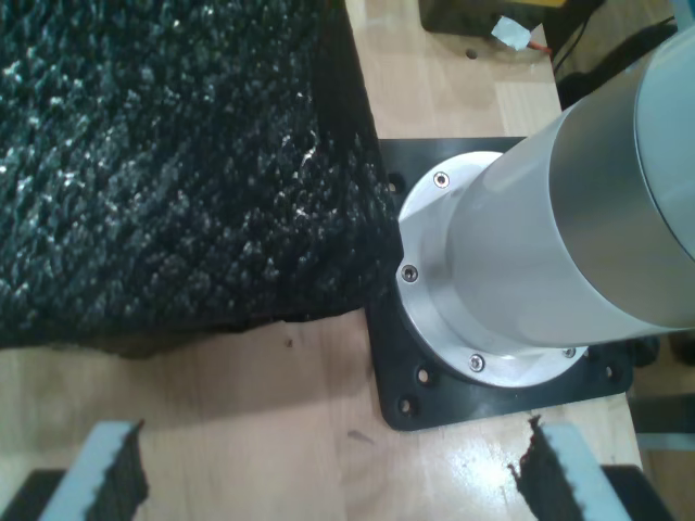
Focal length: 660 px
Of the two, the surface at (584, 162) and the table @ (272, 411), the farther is the table @ (272, 411).
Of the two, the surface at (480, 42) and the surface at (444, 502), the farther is the surface at (480, 42).
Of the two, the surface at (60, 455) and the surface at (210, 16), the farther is the surface at (60, 455).
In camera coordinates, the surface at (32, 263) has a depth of 7.4 inches.
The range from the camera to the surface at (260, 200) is 8.5 inches.
